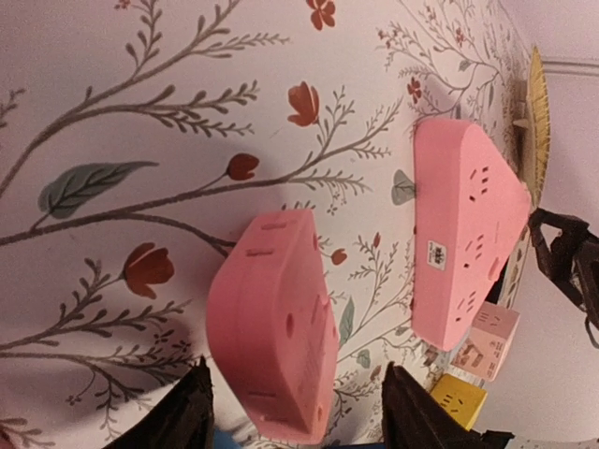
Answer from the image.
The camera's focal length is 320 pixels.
[request] Work out where to send the fingers, relative to themselves, to reach the pink socket block near (x=473, y=203). Report lengths in inches. Round it.
[reply] About 4 inches to the right, 1 inch up and 3 inches forward.
